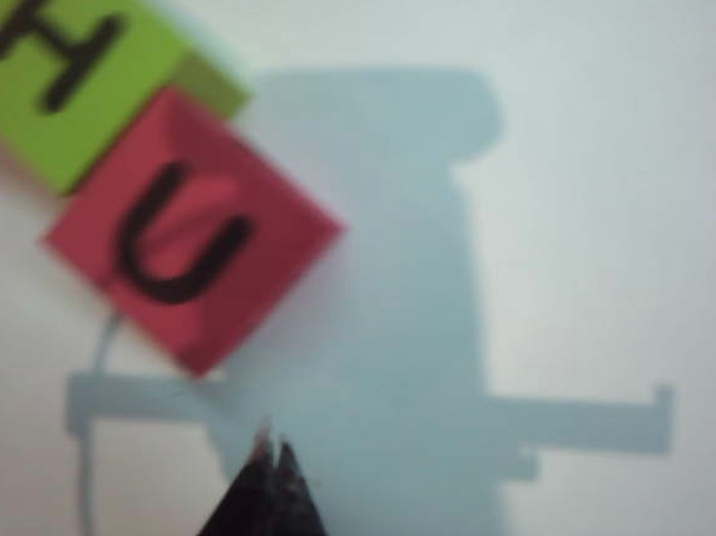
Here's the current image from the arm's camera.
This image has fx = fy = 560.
The pinkish-red block at 184,226 stays put; if you carried the green block at 57,54 there, would you move it right or left across the image? right
Is the 3 cm finger gap too small to fit the pinkish-red block at 184,226? Reply YES or NO. YES
For the pinkish-red block at 184,226 to reach the green block at 57,54, which vertical direction in the image does it need to move? up
